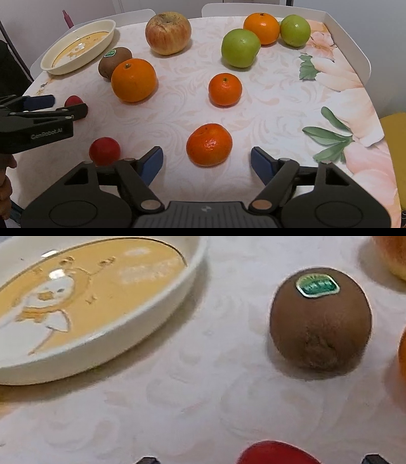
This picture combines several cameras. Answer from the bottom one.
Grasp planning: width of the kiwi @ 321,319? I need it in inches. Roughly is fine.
2 inches
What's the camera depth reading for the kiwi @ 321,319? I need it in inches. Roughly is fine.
8 inches
